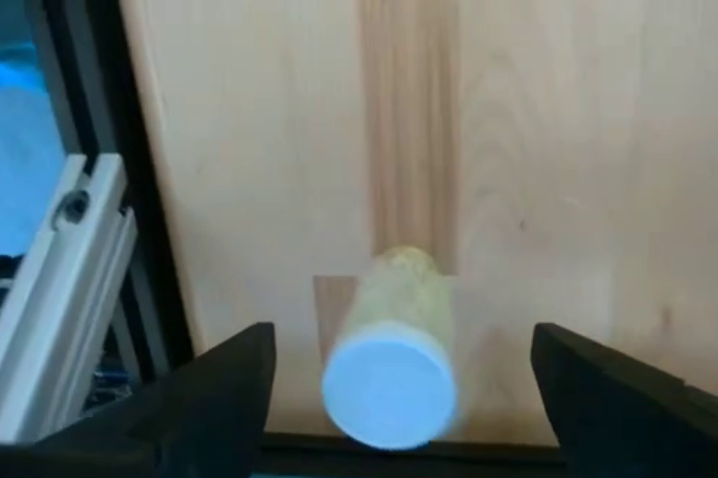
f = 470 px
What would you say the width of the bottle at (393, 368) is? ~2.4 centimetres
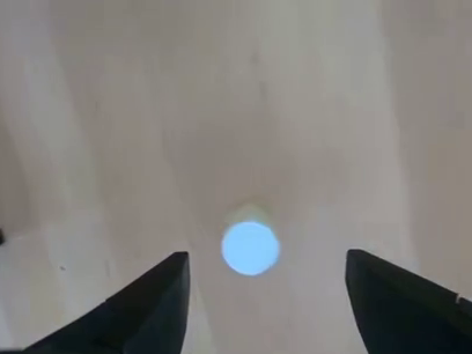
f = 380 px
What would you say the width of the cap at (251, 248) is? ~2.7 centimetres
